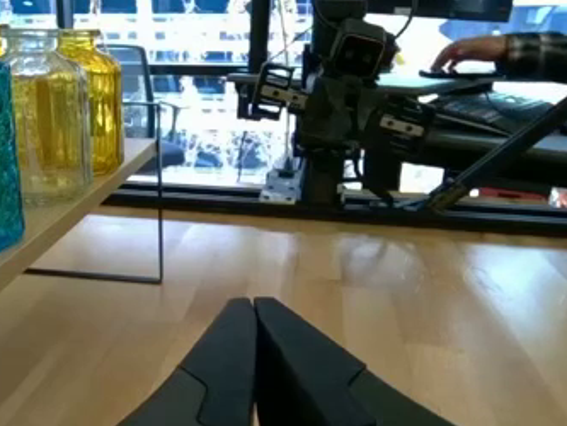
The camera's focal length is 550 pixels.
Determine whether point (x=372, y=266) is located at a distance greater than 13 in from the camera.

Yes.

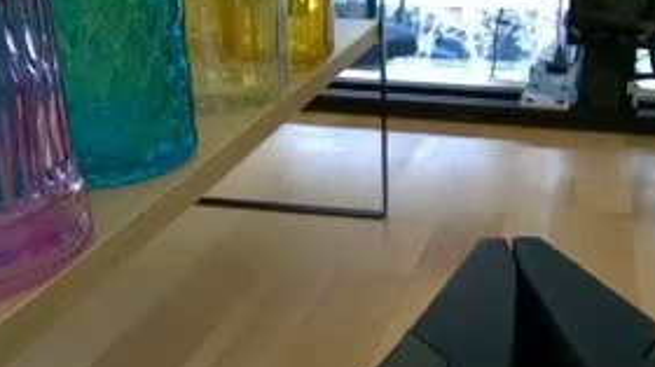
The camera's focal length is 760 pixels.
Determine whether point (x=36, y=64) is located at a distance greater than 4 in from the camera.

Yes.

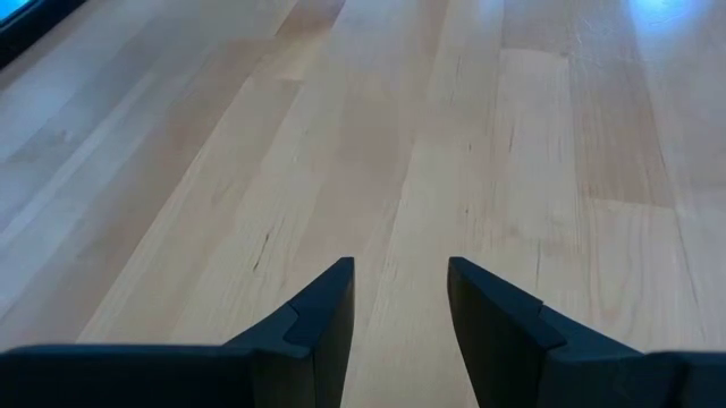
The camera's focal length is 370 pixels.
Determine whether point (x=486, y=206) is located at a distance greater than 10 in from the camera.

No.

